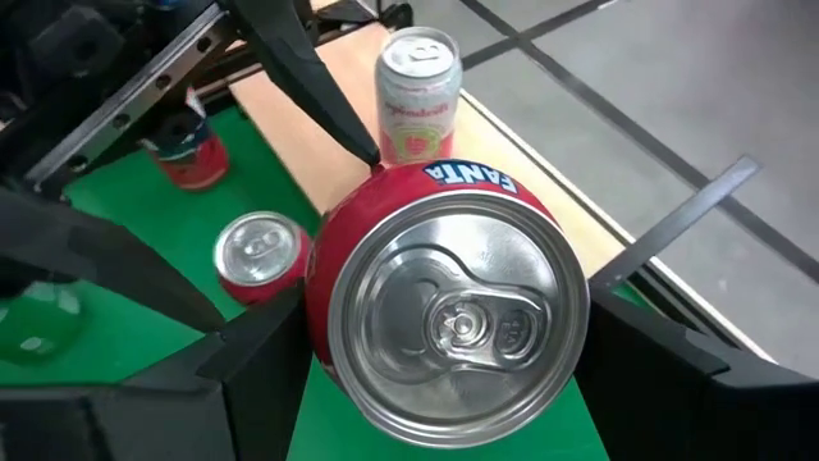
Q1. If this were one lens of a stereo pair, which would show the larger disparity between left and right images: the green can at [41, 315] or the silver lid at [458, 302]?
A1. The silver lid

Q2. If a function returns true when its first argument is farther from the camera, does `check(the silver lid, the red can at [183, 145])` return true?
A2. No

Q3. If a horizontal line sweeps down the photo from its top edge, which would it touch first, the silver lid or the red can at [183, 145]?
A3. The red can

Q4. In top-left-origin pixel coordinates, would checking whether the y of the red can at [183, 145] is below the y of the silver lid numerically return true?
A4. Yes

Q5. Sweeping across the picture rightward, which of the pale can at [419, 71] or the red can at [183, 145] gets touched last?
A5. The pale can

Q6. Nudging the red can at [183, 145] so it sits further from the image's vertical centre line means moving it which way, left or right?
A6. Left

